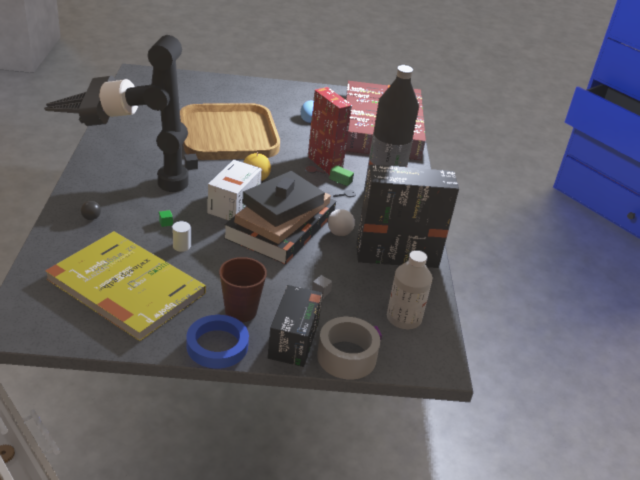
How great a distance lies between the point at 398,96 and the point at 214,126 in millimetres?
549

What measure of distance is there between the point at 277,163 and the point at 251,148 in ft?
0.280

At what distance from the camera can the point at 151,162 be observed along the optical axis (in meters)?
1.750

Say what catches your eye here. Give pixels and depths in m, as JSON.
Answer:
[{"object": "block", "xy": [341, 175], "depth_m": 1.745}]

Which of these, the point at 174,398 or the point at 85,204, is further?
the point at 174,398

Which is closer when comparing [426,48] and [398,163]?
[398,163]

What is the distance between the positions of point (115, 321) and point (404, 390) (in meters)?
0.515

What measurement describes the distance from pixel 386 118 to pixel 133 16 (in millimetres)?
2855

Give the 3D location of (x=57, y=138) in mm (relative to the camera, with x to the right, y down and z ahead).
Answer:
(-1036, -401, 2977)

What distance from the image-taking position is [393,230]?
1483 mm

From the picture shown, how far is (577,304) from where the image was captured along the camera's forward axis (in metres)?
2.487

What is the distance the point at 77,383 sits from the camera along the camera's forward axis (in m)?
2.009

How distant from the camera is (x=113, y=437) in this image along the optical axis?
6.182ft

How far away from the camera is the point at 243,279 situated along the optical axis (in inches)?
54.21

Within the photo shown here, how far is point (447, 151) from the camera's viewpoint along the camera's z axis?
3.213 metres

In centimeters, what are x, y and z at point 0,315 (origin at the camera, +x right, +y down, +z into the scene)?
(-55.5, 13.1, 131.1)

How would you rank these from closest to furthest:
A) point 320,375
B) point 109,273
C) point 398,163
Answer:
point 320,375, point 109,273, point 398,163

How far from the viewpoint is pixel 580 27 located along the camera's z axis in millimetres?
4607
